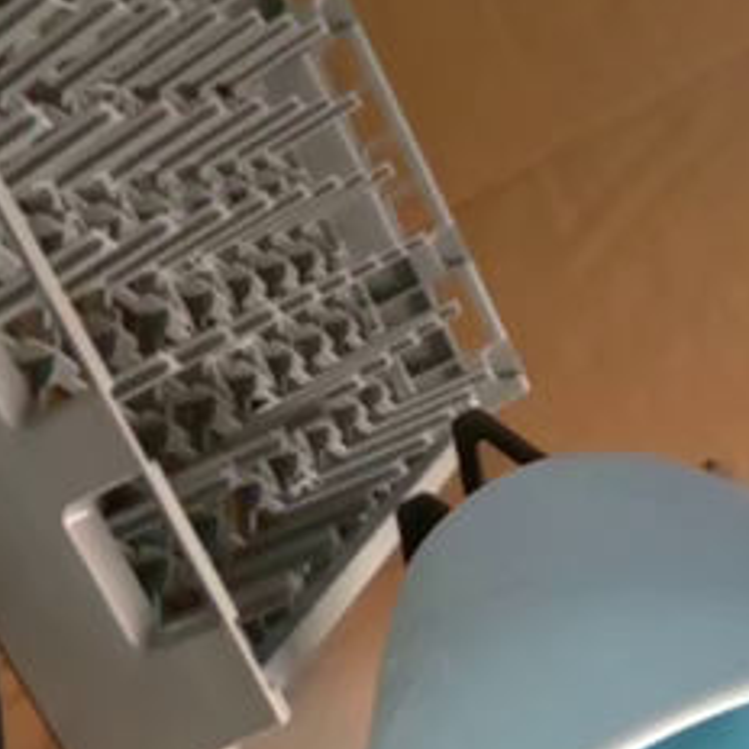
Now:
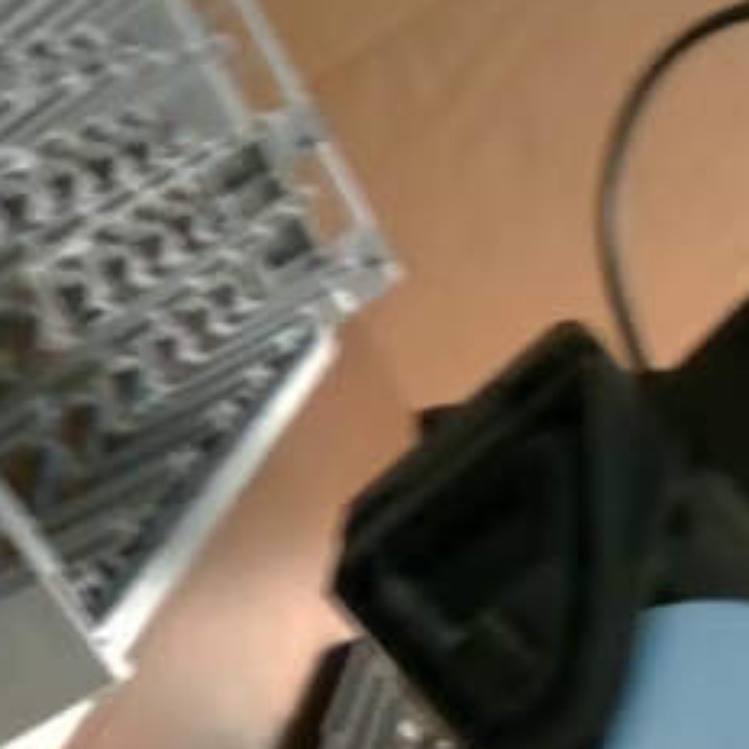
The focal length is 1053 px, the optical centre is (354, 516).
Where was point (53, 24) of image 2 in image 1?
[242, 148]
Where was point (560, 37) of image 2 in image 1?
[695, 179]
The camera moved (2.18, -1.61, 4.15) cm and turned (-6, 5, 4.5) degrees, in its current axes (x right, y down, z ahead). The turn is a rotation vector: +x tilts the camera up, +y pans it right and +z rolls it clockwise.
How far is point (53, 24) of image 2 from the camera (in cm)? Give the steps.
Same point in image 1: (242, 148)
Lens distortion: small
With the camera's turn undone = (242, 148) rotated by (6, -5, -4.5) degrees = (106, 27)
Disparity in x = 106 - 53 = 53 px
Pixels from centre = 106 - 354 = -248 px
Depth = (focal length * move right - pixels from centre * move ahead) / disparity = (1053 * 2.18 - (-248) * 4.15) / 53 = (2295.54 - (-1029.2)) / 53 = 3324.74 / 53 = 62.7 cm
